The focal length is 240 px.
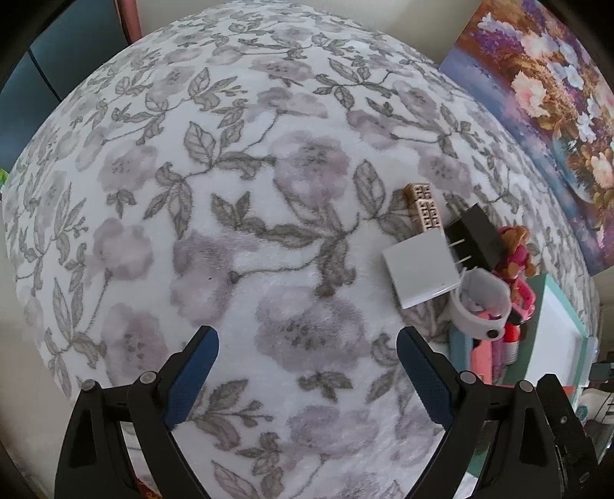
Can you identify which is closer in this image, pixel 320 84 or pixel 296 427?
pixel 296 427

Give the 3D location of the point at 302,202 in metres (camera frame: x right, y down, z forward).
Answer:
(-0.003, -0.044, 0.167)

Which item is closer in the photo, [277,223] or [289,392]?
[289,392]

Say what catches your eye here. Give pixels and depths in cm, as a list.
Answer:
- black charger (476, 236): 15.4 cm
- white square block (420, 271): 13.6 cm
- floral blanket (238, 200): 16.1 cm

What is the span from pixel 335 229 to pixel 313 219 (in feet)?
0.06

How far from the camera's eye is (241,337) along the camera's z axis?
0.469 ft

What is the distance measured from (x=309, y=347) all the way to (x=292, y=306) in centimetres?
3.0

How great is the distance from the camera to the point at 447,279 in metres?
0.13

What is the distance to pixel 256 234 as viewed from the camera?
6.21 inches

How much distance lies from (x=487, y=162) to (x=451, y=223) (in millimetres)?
147

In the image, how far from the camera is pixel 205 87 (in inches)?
7.19

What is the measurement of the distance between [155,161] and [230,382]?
0.611 ft

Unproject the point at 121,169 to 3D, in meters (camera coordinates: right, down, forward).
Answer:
(-0.169, -0.086, 0.154)

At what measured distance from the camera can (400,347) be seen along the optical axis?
0.354 feet

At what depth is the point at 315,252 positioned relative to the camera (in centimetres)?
16.1

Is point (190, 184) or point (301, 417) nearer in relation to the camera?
point (301, 417)

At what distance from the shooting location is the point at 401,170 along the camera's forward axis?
18.6 cm

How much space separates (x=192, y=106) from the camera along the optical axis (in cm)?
17.6
